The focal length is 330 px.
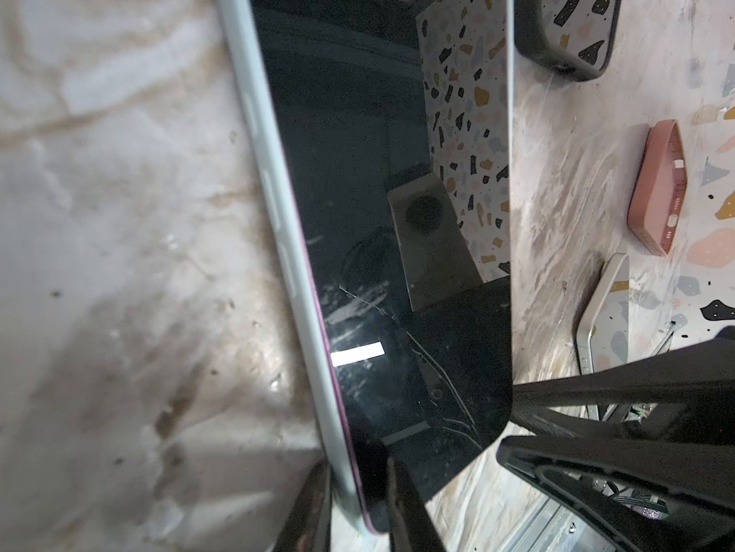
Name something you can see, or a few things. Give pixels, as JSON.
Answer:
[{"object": "pink phone case", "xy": [659, 187]}]

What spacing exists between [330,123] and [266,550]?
10.2 cm

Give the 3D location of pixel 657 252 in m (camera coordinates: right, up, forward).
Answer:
(0.281, 0.021, 0.330)

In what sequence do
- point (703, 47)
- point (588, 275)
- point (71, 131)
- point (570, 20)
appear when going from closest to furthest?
point (71, 131), point (570, 20), point (588, 275), point (703, 47)

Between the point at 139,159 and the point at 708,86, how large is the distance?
1.758 feet

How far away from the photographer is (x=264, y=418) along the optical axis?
0.255 ft

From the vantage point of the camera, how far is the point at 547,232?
0.168 metres

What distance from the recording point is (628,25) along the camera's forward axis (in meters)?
0.192

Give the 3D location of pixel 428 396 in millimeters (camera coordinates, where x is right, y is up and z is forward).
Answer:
(19, -35, 100)

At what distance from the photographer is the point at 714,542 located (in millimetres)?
102

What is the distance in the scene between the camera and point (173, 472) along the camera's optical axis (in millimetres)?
65

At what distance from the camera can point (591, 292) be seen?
0.754 feet

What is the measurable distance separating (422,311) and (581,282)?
0.553ft

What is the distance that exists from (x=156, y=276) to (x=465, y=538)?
0.187 metres

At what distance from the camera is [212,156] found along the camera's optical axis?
0.206 ft

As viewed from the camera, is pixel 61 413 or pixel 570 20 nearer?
pixel 61 413

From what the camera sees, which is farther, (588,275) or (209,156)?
(588,275)

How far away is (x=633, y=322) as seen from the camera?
0.339 metres
